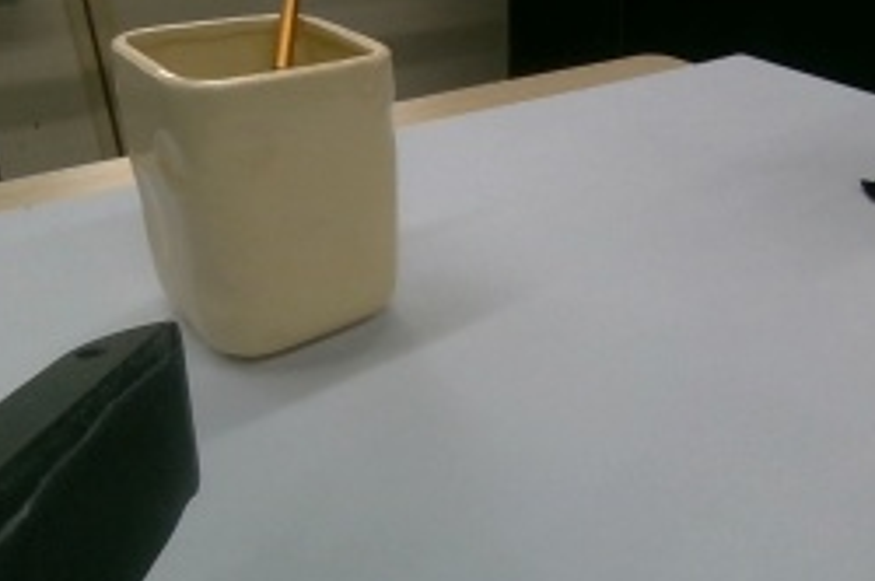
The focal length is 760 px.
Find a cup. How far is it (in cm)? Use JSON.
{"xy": [260, 145], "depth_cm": 24.6}
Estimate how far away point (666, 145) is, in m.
0.508
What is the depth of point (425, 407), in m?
0.276
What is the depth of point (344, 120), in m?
0.263
